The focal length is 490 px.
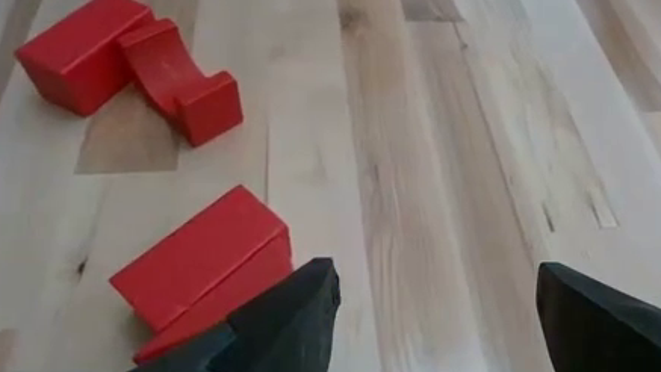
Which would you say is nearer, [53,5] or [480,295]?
[480,295]

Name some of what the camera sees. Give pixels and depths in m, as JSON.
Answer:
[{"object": "red block", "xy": [200, 269], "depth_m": 0.188}]

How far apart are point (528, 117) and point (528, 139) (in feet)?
0.058

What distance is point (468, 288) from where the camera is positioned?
214 millimetres

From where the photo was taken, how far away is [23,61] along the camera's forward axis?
0.255 metres

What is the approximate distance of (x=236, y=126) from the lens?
0.877 ft

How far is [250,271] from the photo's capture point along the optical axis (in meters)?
0.188

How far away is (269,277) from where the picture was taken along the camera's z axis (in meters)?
0.188

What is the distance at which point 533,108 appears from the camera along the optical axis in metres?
0.278

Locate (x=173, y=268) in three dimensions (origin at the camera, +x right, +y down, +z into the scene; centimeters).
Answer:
(-5.7, 3.0, 18.8)

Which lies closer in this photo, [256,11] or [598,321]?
[598,321]

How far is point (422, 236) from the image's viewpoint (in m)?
0.229

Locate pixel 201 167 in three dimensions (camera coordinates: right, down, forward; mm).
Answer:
(-62, -9, 252)

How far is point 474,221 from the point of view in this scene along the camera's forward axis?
234 millimetres

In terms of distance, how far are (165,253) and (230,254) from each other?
24 millimetres

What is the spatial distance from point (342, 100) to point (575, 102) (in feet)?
0.460

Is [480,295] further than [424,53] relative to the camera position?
No

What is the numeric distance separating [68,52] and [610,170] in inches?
11.10
